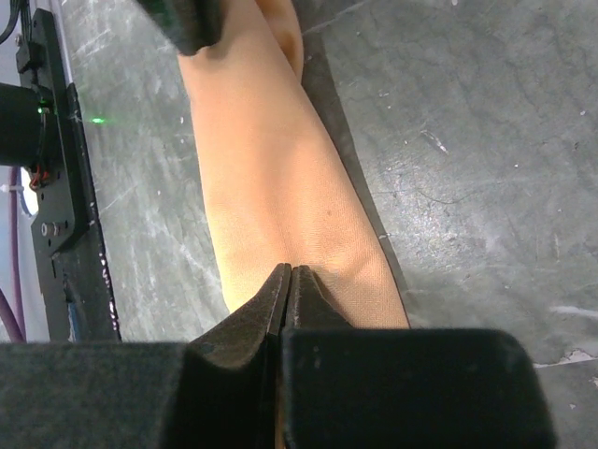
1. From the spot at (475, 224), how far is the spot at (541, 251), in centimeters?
Looks like 1.9 cm.
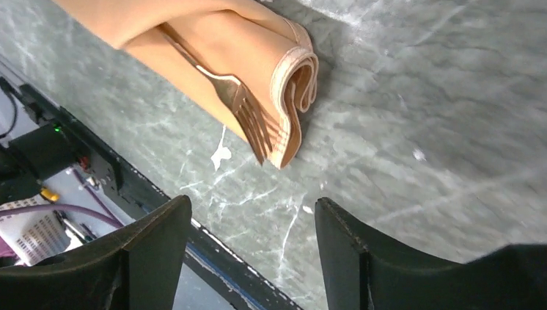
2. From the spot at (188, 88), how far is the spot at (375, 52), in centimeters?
Looks like 12.3 cm.
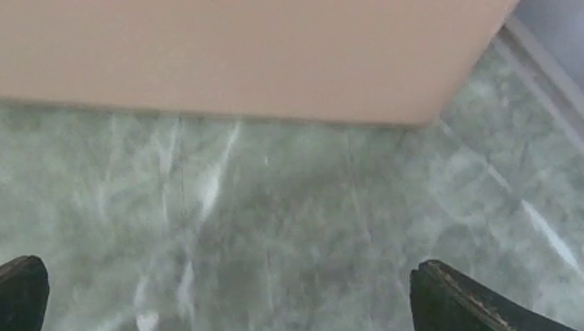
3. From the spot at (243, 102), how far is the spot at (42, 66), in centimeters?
Looks like 7.5 cm.
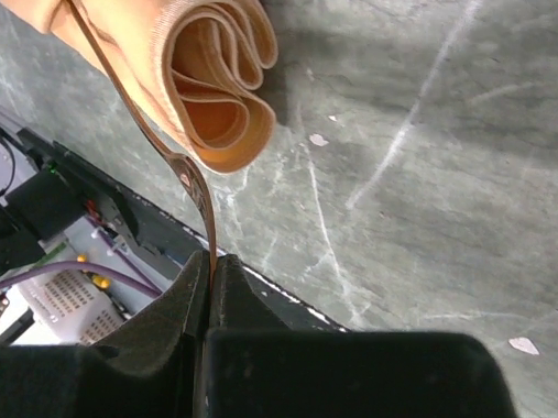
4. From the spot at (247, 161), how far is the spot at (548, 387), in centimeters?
Looks like 14.4 cm.
